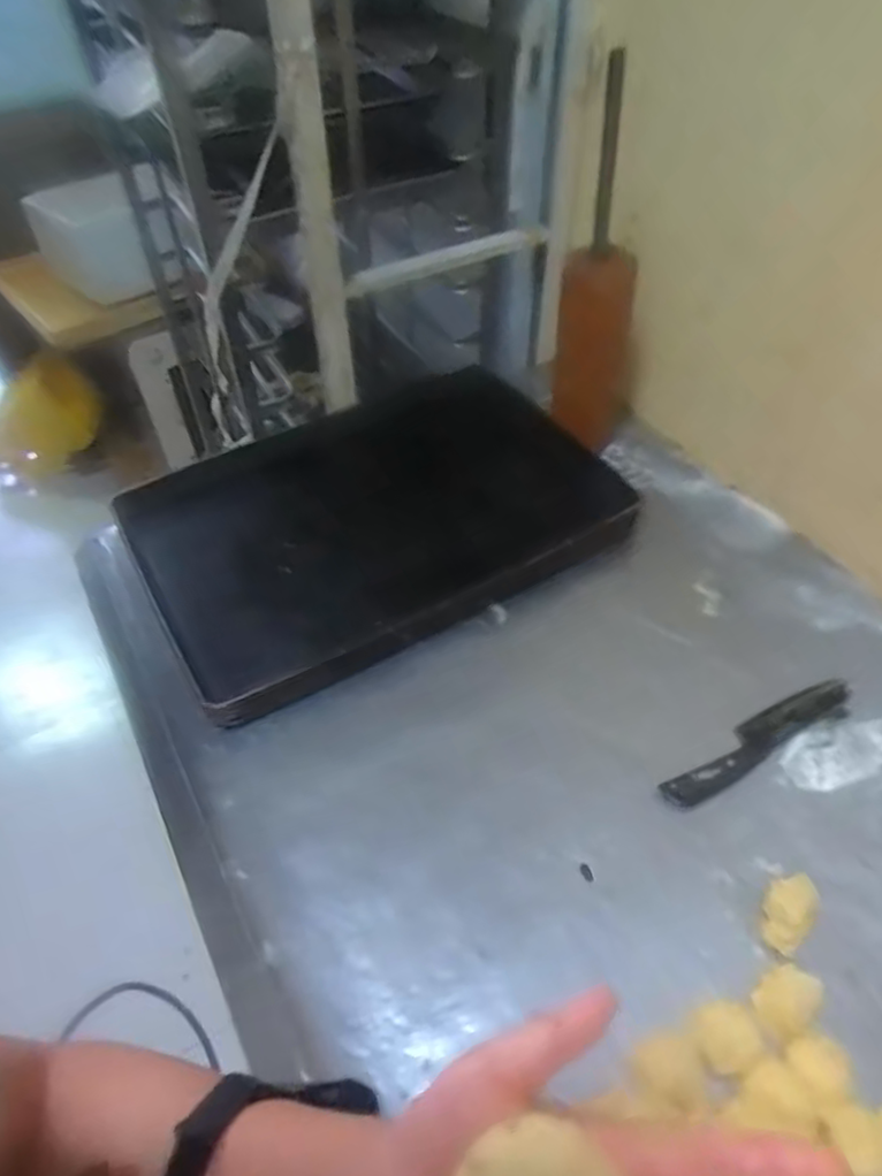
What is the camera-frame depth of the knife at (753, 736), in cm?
76.0
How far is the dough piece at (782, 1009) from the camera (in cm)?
59.9
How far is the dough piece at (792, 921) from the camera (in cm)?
63.5
